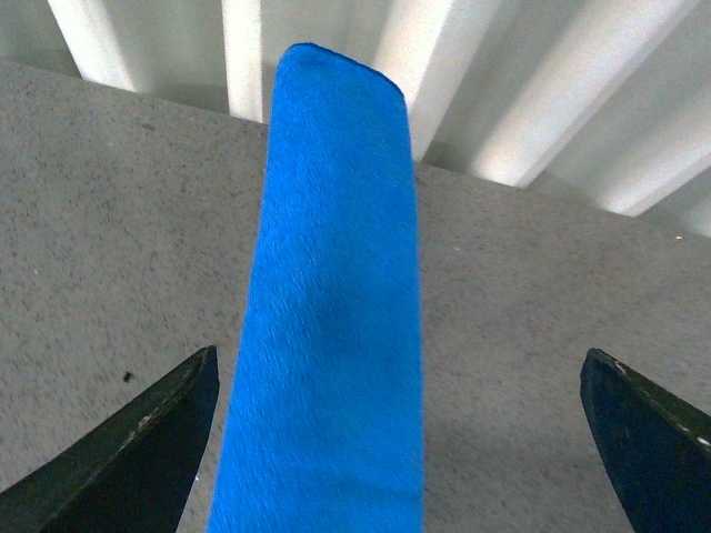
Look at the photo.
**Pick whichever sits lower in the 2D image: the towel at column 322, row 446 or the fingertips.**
In the 2D image, the towel at column 322, row 446 appears lower than the fingertips.

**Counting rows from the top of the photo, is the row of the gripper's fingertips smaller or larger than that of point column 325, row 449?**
The row number is smaller for the gripper's fingertips.

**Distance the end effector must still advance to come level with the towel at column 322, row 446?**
About 5 cm.

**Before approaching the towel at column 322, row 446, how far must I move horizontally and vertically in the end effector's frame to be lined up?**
It's 2 cm left and 10 cm down.

